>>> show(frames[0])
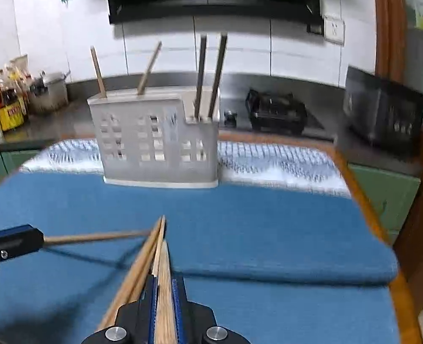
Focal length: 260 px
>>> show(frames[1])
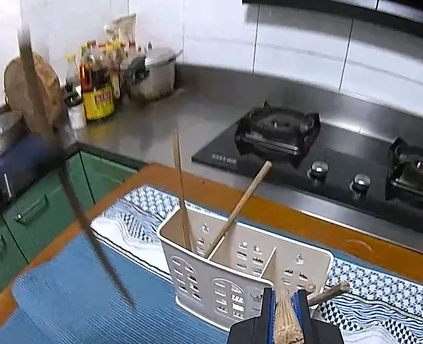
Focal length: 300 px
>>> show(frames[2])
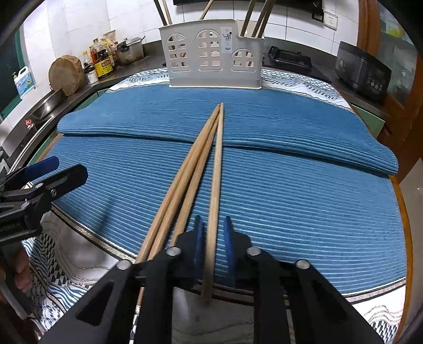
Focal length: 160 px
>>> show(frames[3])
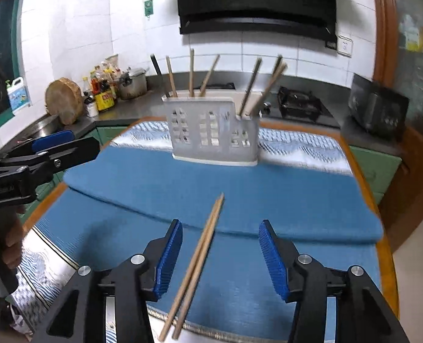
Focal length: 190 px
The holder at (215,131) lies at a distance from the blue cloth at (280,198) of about 17.5 cm.
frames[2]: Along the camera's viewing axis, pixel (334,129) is 18.7 cm out.
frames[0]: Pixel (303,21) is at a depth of 91.5 cm.
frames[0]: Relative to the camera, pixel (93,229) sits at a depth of 30.6 cm.
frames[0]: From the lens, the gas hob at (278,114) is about 87.2 cm away.
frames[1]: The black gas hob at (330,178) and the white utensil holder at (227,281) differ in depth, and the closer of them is the white utensil holder.
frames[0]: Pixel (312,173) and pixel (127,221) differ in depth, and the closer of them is pixel (127,221).
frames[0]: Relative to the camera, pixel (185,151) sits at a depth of 37.8 cm.
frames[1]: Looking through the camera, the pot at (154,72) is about 109.2 cm away.
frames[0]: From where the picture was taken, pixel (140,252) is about 27.1 cm away.
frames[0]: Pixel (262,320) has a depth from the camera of 21.2 cm.
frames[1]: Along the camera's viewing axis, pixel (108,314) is 39.8 cm out.
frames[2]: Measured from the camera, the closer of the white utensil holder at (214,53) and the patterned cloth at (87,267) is the patterned cloth.
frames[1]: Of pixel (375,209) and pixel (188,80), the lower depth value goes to pixel (375,209).
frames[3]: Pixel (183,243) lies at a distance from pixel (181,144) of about 21.8 cm.
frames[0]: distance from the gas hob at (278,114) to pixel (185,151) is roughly 59.0 cm
